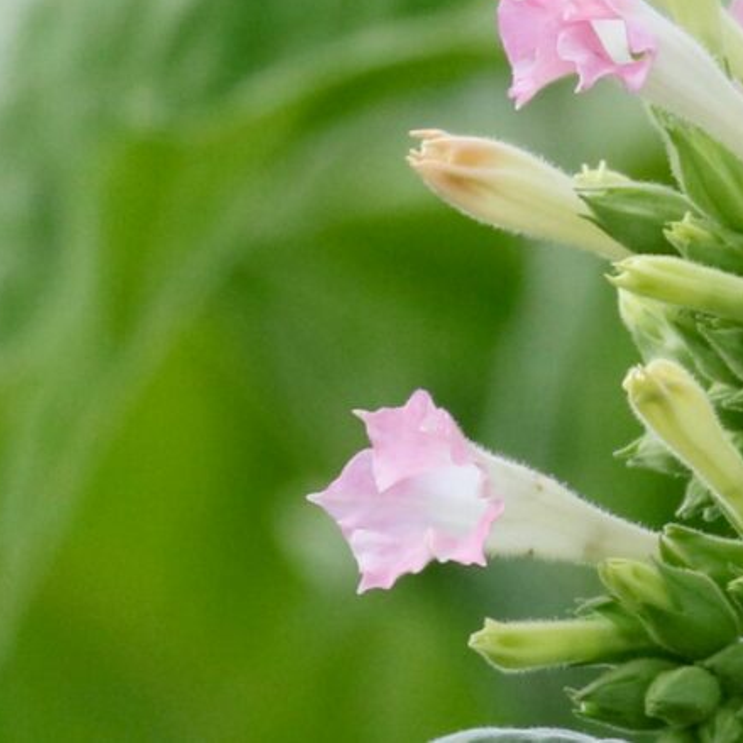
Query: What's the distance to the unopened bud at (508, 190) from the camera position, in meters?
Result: roughly 0.539m
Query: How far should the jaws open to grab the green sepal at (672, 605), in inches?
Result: roughly 0.4in
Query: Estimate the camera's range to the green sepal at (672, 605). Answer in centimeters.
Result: roughly 52.4cm
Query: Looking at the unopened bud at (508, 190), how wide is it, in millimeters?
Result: roughly 10mm
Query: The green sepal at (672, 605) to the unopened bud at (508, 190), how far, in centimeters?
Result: roughly 5.6cm
